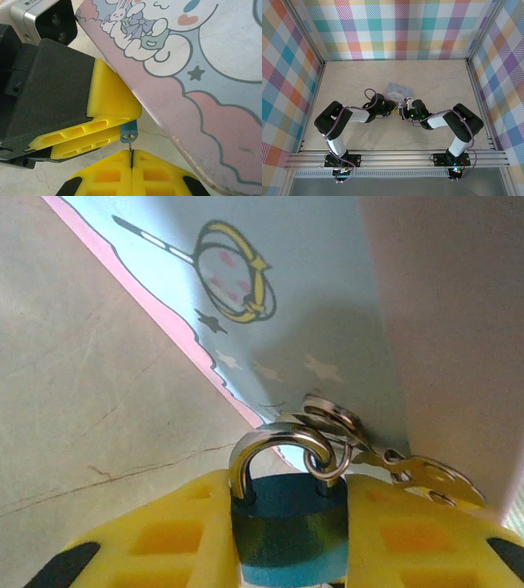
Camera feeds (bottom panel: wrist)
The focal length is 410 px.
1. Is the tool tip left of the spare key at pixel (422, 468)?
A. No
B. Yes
B
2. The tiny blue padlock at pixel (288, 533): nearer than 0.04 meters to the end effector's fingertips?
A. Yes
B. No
A
